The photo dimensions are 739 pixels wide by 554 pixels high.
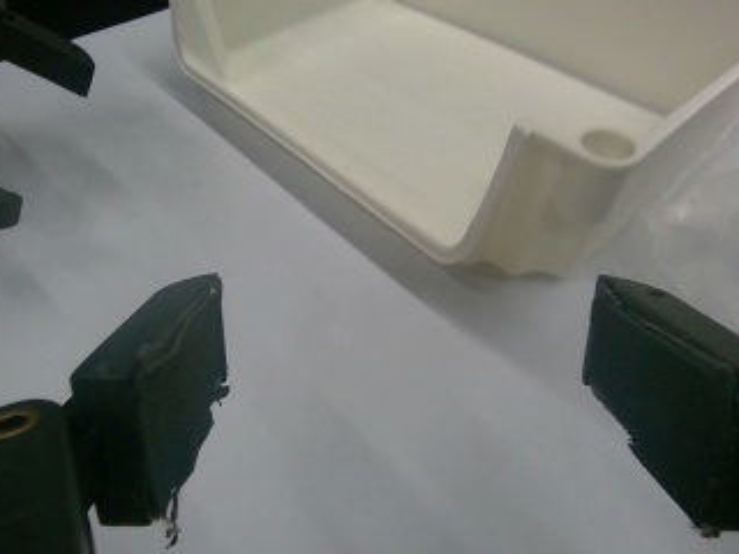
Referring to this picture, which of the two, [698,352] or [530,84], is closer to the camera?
[698,352]

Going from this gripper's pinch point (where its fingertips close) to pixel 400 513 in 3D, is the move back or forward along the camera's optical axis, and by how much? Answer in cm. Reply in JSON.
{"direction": "forward", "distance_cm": 5.2}

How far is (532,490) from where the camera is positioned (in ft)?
0.554

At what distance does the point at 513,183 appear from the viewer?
0.554ft

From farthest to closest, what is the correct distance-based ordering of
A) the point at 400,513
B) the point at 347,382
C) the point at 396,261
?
the point at 396,261
the point at 347,382
the point at 400,513

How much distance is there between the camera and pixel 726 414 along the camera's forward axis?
6.7 centimetres

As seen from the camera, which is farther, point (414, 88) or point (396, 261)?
point (414, 88)

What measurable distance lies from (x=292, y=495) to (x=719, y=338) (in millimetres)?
138

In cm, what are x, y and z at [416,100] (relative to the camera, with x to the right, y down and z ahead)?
(2.9, -10.9, 30.9)

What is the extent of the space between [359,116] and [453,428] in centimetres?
19.4

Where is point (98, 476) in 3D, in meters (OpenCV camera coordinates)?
(-0.037, 0.027, 0.067)

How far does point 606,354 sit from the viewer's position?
9.1 centimetres

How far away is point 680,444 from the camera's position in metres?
0.075

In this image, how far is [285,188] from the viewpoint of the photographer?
0.263 metres

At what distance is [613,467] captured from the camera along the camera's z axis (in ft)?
0.569

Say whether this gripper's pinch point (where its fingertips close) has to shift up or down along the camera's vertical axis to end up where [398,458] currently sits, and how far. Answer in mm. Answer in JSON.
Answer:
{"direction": "down", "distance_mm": 55}

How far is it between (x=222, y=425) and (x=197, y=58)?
0.230m

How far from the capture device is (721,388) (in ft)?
0.221

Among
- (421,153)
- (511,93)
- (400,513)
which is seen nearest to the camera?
(400,513)

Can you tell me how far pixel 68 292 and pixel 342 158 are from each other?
15.0 cm

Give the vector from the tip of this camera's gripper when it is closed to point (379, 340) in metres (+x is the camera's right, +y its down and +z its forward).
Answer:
(-0.003, 0.017, 0.093)

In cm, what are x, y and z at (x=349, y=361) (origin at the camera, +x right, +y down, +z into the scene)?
(-0.8, 3.3, 19.9)

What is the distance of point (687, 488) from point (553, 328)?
0.137m

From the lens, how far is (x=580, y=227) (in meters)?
0.185

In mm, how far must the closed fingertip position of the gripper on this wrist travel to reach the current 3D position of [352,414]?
86

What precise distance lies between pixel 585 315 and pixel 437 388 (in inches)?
2.85
